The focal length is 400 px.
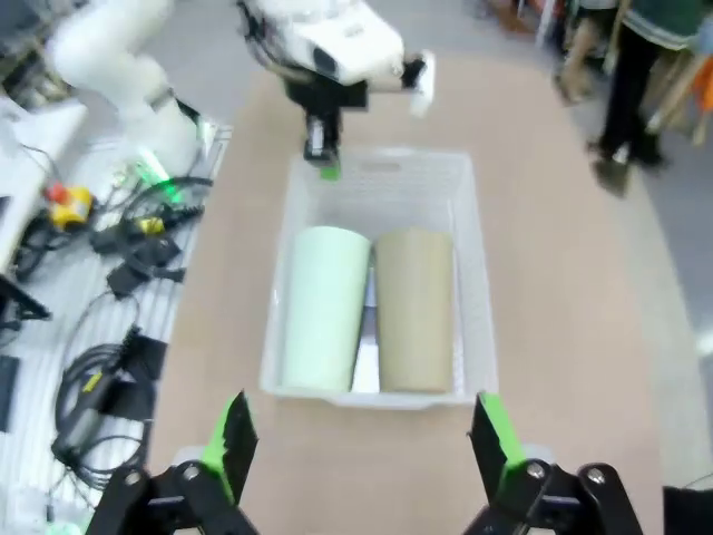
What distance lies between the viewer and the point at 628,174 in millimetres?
1708

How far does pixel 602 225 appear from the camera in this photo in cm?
50.9

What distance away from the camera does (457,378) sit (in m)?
0.417

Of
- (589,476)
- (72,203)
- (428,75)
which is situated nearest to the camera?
(589,476)

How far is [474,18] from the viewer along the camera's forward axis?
2.385 m

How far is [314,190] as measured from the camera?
54.2 cm

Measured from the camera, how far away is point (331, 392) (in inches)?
13.58

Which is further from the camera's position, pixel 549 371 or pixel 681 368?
pixel 681 368

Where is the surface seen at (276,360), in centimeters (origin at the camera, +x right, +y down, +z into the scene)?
(-7.6, 7.5, 37.1)

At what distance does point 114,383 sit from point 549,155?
0.767 meters

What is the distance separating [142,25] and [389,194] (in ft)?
1.605

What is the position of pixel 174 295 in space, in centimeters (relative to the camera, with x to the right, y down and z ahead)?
(-30.6, 2.5, 62.8)

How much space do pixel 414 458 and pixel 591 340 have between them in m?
0.254

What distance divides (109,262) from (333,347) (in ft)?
1.805

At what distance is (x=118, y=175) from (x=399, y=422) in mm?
693

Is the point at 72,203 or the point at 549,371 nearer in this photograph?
the point at 549,371

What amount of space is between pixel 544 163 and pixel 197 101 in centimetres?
199.5

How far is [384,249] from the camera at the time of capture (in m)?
0.394

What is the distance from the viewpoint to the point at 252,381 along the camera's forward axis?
0.421m

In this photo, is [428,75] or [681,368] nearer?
[428,75]

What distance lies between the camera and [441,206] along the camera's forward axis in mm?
528

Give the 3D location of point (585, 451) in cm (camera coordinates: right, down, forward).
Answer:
(25.1, 18.8, 36.8)

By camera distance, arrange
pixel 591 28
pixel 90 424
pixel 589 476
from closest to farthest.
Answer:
pixel 589 476 → pixel 90 424 → pixel 591 28
